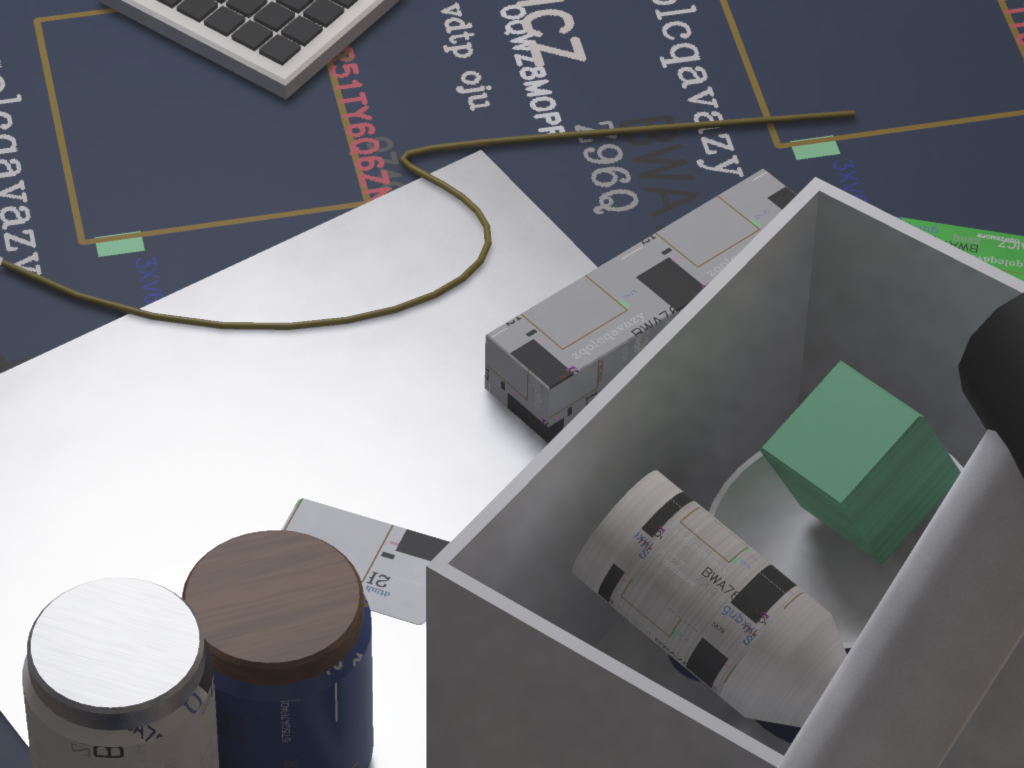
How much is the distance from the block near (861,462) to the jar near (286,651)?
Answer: 0.26 m
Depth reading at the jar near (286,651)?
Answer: 1.79 m
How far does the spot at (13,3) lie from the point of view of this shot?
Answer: 2.24 m
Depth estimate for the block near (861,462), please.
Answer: 1.80 m
